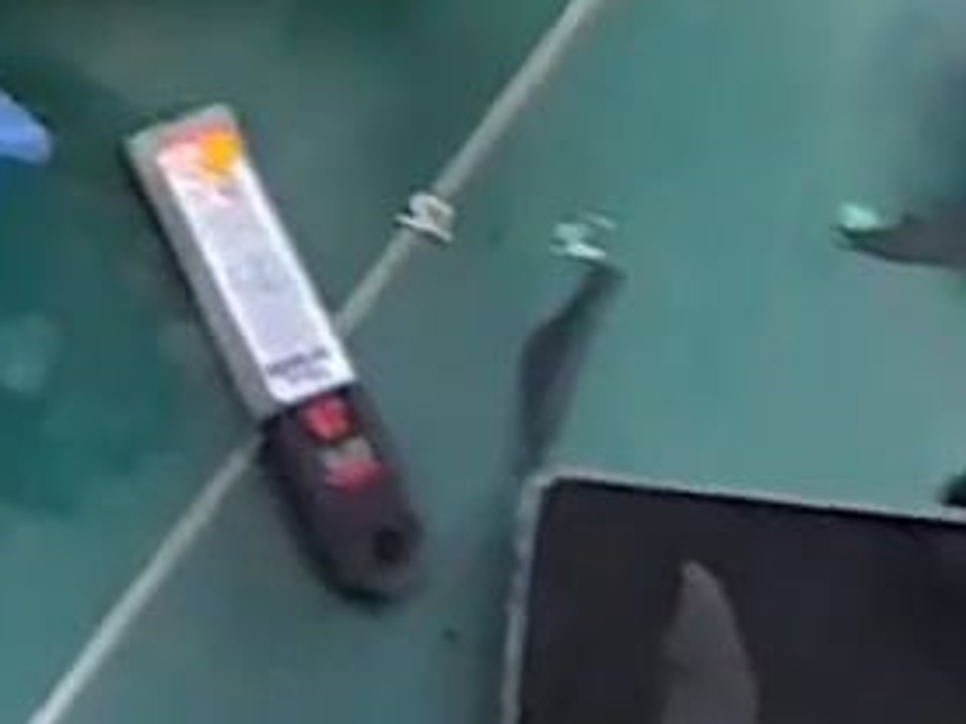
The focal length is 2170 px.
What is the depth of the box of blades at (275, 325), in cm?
50.5
